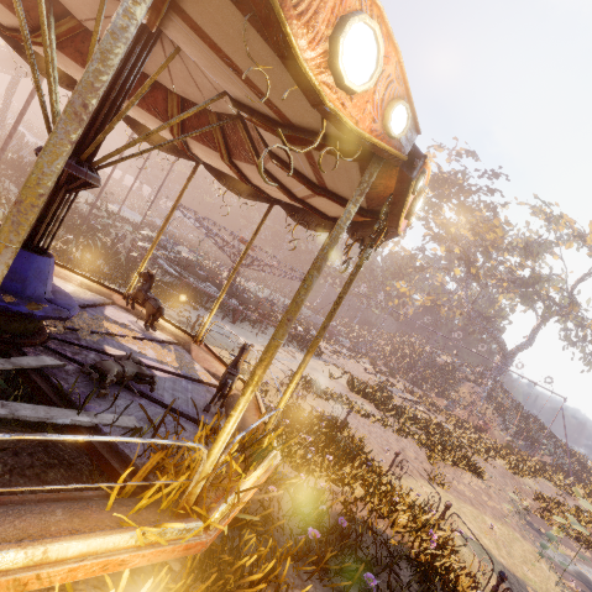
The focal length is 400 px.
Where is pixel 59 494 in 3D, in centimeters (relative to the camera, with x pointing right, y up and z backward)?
(-178, -152, -312)

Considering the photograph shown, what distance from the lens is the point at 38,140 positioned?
54494mm

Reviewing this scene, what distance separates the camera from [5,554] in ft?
7.45

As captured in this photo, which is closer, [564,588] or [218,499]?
[218,499]

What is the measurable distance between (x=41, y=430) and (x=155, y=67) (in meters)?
5.20

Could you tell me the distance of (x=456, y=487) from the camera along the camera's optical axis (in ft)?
42.1

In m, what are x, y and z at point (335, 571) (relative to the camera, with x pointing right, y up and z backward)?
(0.54, -3.64, -5.05)

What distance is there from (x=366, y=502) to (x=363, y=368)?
2574cm

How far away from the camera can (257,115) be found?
12.6 ft

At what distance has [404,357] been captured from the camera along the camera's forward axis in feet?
150

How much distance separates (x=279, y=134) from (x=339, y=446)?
924cm

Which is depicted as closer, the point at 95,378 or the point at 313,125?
the point at 313,125

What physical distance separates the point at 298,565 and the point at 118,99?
20.1 feet

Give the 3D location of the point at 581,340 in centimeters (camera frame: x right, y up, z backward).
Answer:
(4099, -642, -5304)

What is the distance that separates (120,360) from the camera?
17.7 feet

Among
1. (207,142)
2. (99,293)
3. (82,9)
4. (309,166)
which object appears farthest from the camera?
(99,293)

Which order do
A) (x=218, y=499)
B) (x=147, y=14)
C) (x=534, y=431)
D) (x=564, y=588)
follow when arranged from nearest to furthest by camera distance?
1. (x=147, y=14)
2. (x=218, y=499)
3. (x=564, y=588)
4. (x=534, y=431)

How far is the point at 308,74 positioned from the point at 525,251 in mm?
43720

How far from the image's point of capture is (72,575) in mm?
2496

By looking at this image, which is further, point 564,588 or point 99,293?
point 564,588

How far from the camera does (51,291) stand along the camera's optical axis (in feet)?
18.7

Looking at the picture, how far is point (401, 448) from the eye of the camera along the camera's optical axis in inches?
552

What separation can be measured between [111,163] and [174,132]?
2267 millimetres
